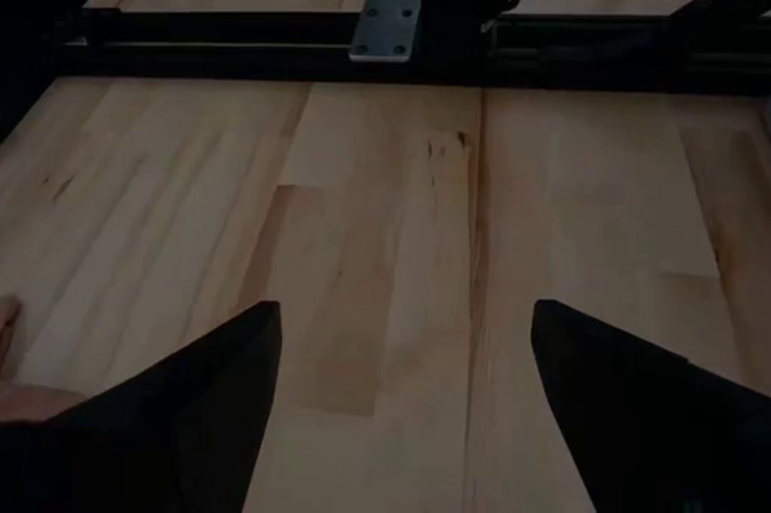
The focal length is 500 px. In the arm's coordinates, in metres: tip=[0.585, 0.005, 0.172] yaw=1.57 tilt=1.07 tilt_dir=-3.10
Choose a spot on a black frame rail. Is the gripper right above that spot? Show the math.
Black frame rail: pixel (255, 28)
Going straight down, the gripper lands at: (418, 507)
Offset right in the image ≈ -0.121 m
Offset up in the image ≈ 0.389 m
Image right, in the arm's axes = (cos(yaw), sin(yaw)) = (cos(1.57), sin(1.57)) = (0.001, 1.000)
Image up, in the arm's axes = (-sin(yaw), cos(yaw)) = (-1.000, 0.001)
Move = offset right × image right + offset up × image up = -0.121 × (0.001, 1.000) + 0.389 × (-1.000, 0.001) = (-0.389, -0.121) m
Goal = tip + move = (0.585, 0.005) + (-0.389, -0.121) = (0.196, -0.116) m
Distance to move = √((-0.389)² + (-0.121)²) = 0.407 m
Lined up (within 0.02 m)? 0.407 ≥ 0.02, so no
